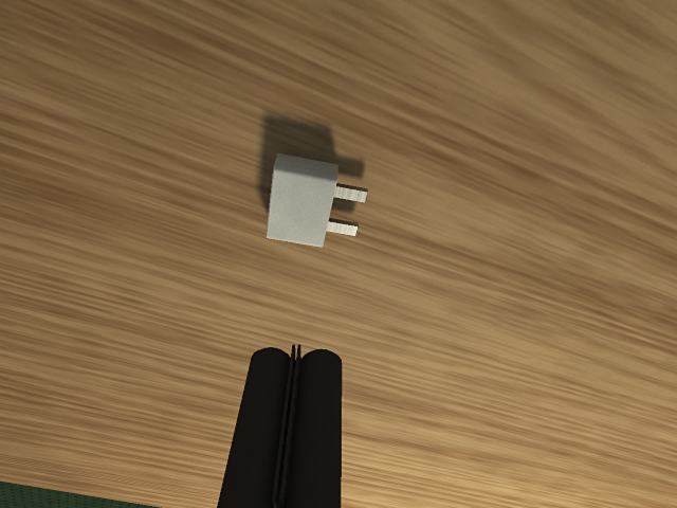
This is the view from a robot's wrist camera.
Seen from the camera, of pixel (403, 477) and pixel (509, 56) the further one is pixel (403, 477).
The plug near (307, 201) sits 0.202m from the camera.
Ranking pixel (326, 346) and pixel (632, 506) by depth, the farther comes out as pixel (632, 506).
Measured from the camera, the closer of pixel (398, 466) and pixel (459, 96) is pixel (459, 96).
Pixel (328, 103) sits 0.189m from the camera.
